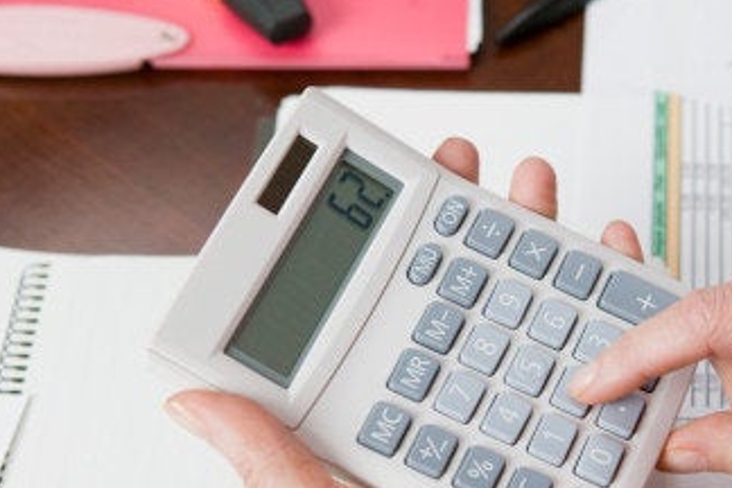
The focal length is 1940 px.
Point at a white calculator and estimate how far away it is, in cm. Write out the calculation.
Position in the image: (425, 337)
Edges: (227, 211), (642, 477)
Apparent size = sqrt((642 - 227)**2 + (477 - 211)**2) = 493 px
Physical size ~ 14.5 cm
Distance = focal length * physical size / apparent size = 1940 * 14.5 / 493 = 57.1 cm
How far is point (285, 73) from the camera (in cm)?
70.3
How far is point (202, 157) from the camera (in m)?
0.683
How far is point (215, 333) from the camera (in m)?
0.546
